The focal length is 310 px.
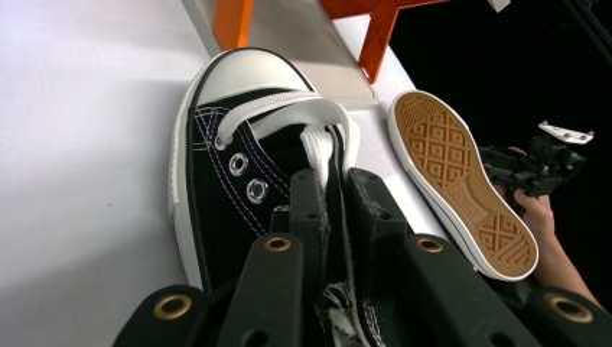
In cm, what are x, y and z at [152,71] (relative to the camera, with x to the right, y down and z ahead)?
(-9.7, -6.4, 19.6)

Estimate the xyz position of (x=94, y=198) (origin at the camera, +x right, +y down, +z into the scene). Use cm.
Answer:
(-9.6, 1.1, 14.1)

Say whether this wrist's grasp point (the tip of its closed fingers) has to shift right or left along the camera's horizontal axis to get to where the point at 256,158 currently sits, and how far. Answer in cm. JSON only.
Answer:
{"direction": "left", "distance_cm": 2.7}

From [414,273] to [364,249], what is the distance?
0.055 feet

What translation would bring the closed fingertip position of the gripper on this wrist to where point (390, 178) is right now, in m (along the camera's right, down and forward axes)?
(0.084, -0.002, 0.236)

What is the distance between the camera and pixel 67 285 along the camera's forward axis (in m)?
0.120

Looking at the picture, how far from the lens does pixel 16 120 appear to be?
134 mm

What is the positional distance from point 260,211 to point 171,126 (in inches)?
4.47

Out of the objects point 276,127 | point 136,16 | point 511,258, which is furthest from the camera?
point 511,258

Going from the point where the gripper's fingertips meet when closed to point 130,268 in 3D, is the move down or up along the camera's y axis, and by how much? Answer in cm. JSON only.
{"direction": "down", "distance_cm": 3.4}

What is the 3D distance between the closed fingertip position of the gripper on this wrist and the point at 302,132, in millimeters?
26

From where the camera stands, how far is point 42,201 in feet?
0.417

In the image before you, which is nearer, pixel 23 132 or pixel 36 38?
pixel 23 132

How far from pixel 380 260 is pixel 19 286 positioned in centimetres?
12.7

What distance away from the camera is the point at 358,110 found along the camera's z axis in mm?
378

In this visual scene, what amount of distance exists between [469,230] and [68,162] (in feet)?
1.191

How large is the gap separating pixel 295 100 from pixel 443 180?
0.941ft

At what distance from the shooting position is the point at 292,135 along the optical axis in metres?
0.122

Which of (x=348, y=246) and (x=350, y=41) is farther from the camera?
(x=350, y=41)

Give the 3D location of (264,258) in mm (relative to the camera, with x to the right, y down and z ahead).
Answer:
(-9, 17, 65)

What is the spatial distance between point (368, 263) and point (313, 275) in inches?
0.53

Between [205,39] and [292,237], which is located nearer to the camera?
[292,237]

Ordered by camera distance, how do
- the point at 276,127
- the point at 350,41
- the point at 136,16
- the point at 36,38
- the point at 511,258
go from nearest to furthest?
the point at 276,127
the point at 36,38
the point at 136,16
the point at 511,258
the point at 350,41

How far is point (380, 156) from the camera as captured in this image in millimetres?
359

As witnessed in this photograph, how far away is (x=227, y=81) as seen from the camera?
6.24 inches

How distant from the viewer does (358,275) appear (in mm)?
81

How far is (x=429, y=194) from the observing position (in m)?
0.361
